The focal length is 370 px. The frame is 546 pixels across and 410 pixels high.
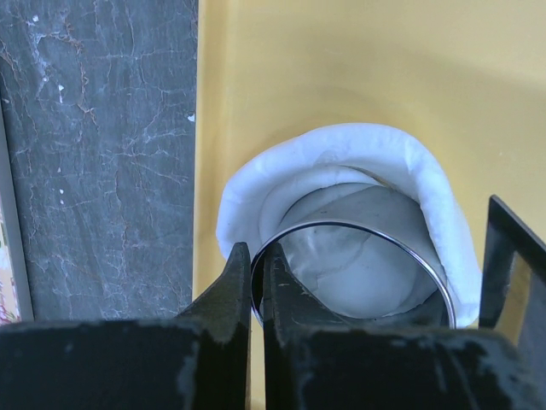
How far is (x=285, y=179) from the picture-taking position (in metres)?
0.139

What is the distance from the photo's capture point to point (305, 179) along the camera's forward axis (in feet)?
0.462

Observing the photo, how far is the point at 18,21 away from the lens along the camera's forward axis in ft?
0.565

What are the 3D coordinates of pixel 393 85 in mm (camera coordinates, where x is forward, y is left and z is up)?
(127, -41, 41)

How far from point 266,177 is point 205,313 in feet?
0.210

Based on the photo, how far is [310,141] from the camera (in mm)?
127

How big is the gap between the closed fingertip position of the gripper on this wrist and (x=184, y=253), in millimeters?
62

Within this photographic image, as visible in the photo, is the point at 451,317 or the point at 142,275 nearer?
the point at 451,317

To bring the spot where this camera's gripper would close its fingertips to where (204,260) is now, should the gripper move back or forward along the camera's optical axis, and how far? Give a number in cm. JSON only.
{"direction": "forward", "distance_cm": 3.8}

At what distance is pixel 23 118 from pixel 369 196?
18.7cm

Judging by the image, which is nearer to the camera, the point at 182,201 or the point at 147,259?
the point at 182,201

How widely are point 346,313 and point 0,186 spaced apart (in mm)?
212

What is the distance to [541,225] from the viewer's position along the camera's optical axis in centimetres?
12.9

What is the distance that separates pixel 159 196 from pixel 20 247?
131 mm

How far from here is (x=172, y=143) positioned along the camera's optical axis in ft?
0.556

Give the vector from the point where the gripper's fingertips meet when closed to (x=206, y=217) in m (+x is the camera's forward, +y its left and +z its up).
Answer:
(0.026, 0.027, 0.013)

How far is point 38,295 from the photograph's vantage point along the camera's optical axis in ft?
0.860

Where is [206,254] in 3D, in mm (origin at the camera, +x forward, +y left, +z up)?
(185, 34, -25)

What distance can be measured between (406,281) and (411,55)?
86 mm

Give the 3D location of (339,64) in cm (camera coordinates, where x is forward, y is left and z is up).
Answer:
(13.0, -2.4, 5.0)

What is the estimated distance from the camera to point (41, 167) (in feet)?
0.679

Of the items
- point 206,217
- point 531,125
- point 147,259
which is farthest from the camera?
point 147,259

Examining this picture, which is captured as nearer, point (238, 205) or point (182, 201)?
point (238, 205)

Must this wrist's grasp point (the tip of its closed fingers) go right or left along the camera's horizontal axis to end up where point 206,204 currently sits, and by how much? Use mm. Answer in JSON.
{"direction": "left", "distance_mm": 26}

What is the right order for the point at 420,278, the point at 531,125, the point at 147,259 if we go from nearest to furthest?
the point at 531,125 → the point at 420,278 → the point at 147,259

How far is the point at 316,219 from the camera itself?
126mm

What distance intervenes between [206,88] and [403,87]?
7.6 cm
